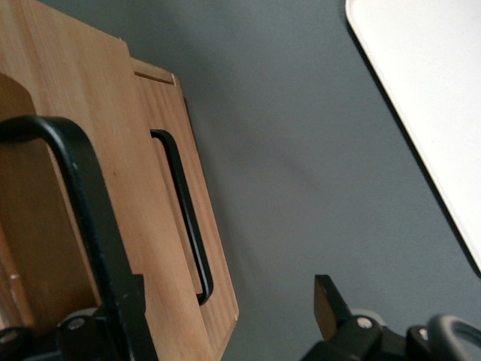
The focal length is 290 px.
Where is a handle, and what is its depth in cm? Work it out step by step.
Location: (167, 141)
Endpoints: (160, 129), (208, 297)
Span in pixels = sqrt((208 - 160)^2 + (297 - 129)^2) = 175 px
Actual span: about 16.4 cm
Depth = focal length * actual span / span in pixels = 290 * 16.4 / 175 = 27.2 cm
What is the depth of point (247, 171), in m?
0.375
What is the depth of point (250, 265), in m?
0.398
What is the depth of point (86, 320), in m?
0.099
